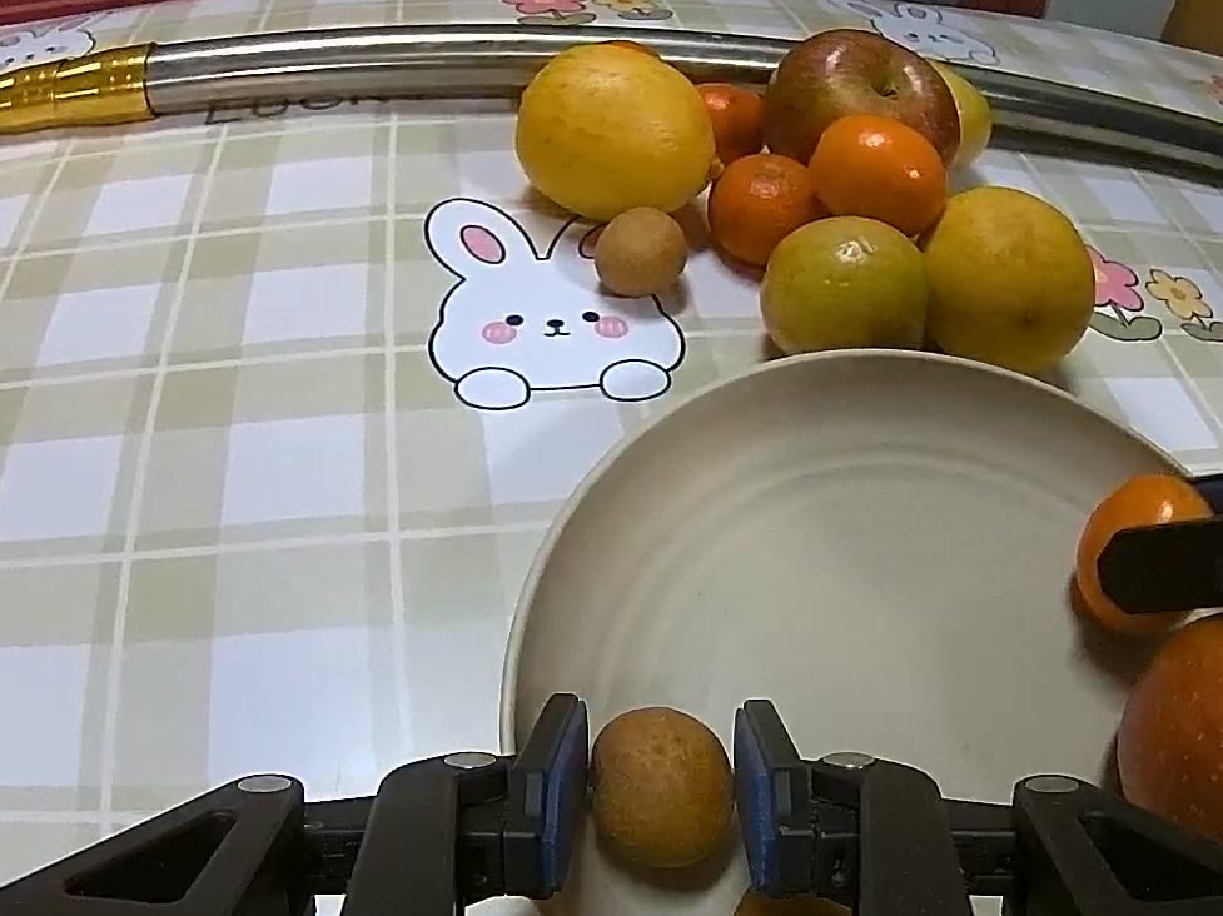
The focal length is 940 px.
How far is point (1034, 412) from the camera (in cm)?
23.3
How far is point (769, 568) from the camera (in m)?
0.212
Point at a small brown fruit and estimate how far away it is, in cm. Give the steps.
Position in the image: (661, 783)
Edge pixels: (661, 707), (661, 869)
Size in pixels = 869 − 707 = 162 px
True size ≈ 2.8 cm
Distance = focal length × true size ÷ size in pixels = 940 × 2.8 ÷ 162 = 16.2 cm
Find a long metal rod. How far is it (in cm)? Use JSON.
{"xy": [418, 60], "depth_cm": 31.6}
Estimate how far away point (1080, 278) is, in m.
0.241
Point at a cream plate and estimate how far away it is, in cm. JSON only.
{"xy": [843, 534], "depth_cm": 22.0}
